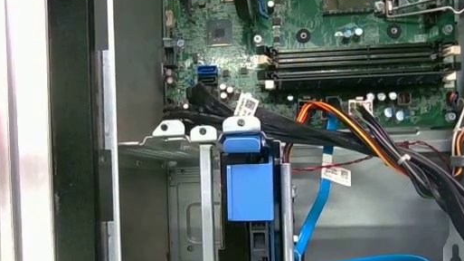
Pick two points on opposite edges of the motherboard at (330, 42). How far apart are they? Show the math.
Physical size: about 24.0 cm
Edge pixels: (164, 42), (455, 42)
Apparent size = 455 - 164 = 291 px
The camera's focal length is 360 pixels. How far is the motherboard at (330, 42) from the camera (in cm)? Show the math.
Depth = focal length * physical size / apparent size = 360 * 24.0 / 291 = 29.7 cm
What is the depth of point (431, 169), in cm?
23.8
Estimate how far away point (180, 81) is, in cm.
30.8
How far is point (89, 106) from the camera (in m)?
0.154
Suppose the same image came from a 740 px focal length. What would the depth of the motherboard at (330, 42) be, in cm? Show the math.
Depth = focal length * physical size / apparent size = 740 * 24.0 / 291 = 61.0 cm
